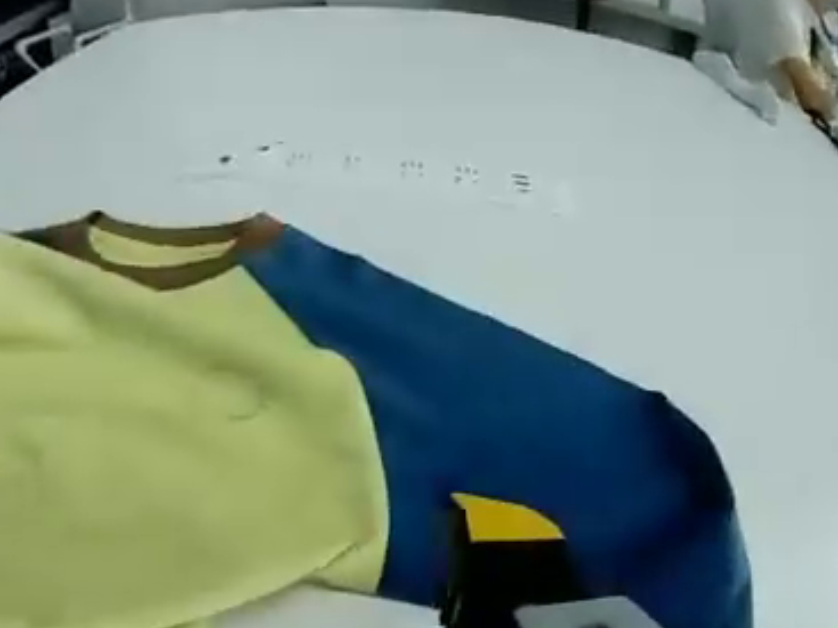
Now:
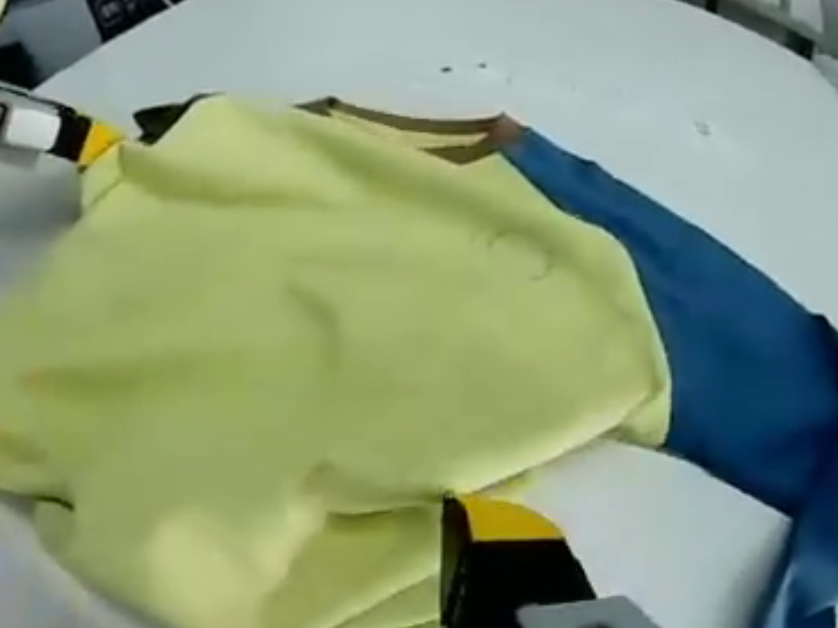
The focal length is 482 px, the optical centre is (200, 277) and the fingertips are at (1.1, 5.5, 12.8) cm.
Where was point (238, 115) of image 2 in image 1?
out of view
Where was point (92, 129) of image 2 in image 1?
out of view
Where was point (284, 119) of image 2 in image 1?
[27, 259]
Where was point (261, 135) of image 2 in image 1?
[6, 277]
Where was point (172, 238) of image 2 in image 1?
out of view
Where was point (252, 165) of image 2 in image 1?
out of view
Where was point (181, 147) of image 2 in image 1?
out of view
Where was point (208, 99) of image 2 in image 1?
out of view
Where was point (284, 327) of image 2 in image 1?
[5, 473]
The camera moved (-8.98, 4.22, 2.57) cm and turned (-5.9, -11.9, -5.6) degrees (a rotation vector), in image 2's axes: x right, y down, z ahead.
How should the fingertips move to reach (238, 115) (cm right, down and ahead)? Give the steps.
Match in image 1: out of view, so can't triangulate
Estimated depth ≈ 26.6 cm
Right of the camera ≈ 2.2 cm
Down from the camera ≈ -9.4 cm
From the fingertips = (right, down, depth) - fingertips = (2.2, -9.4, 26.6) - (1.1, 5.5, 12.8) = (1.1, -14.9, 13.8) cm
Would closing now pinch that exact spot? no
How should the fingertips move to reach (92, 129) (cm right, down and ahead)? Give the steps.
Match in image 1: out of view, so can't triangulate
Estimated depth ≈ 27.8 cm
Right of the camera ≈ -6.6 cm
Down from the camera ≈ -9.1 cm
From the fingertips = (right, down, depth) - fingertips = (-6.6, -9.1, 27.8) - (1.1, 5.5, 12.8) = (-7.7, -14.6, 15.0) cm
Would closing now pinch that exact spot? no
